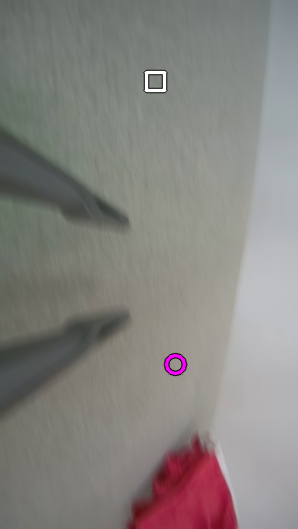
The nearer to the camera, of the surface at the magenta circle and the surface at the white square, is the surface at the white square.
